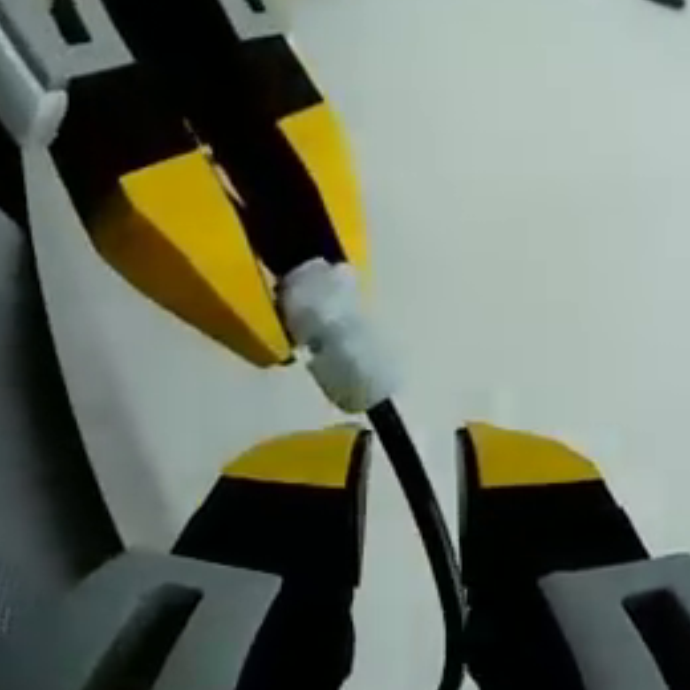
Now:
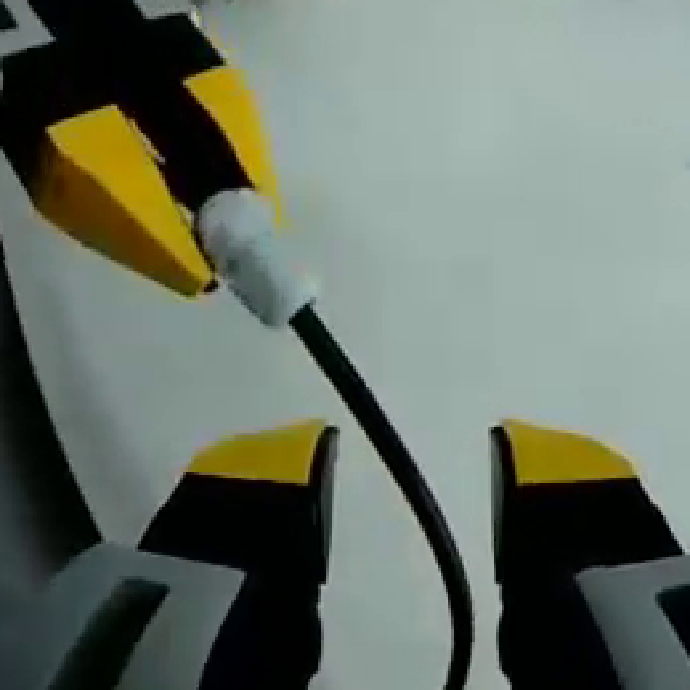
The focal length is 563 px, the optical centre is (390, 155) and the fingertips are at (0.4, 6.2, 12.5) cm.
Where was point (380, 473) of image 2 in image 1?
[395, 484]
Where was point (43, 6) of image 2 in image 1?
[123, 16]
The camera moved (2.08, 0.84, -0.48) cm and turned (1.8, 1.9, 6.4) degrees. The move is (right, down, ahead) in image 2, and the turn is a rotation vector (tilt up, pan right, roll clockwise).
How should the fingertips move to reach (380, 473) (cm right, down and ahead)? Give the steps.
In image 1: (395, 484)
Lens distortion: too large to triangulate
Estimated depth ≈ 25.5 cm
Right of the camera ≈ -0.5 cm
Down from the camera ≈ 16.2 cm
From the fingertips = (right, down, depth) - fingertips = (-0.5, 16.2, 25.5) - (0.4, 6.2, 12.5) = (-0.9, 10.0, 13.0) cm
Would the fingertips close on that exact spot? no
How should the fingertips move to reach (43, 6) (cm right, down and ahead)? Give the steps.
In image 1: (123, 16)
Lens distortion: too large to triangulate
Estimated depth ≈ 13.8 cm
Right of the camera ≈ -10.2 cm
Down from the camera ≈ -4.4 cm
From the fingertips = (right, down, depth) - fingertips = (-10.2, -4.4, 13.8) - (0.4, 6.2, 12.5) = (-10.6, -10.6, 1.3) cm
Would the fingertips close on that exact spot? no
